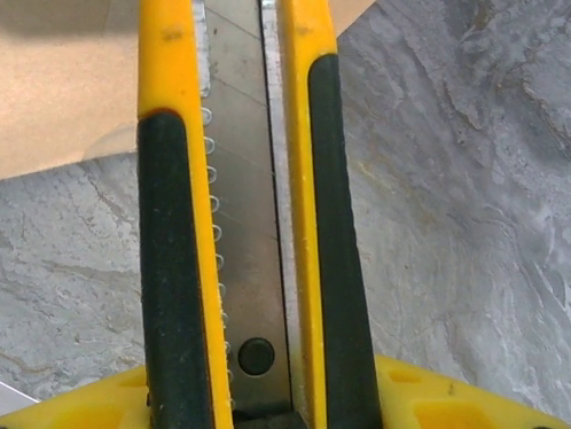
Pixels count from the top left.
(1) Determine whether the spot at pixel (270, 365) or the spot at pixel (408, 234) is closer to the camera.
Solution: The spot at pixel (270, 365) is closest.
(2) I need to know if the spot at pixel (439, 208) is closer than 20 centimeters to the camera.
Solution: no
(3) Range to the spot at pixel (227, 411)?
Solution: Close to 6.3 centimeters.
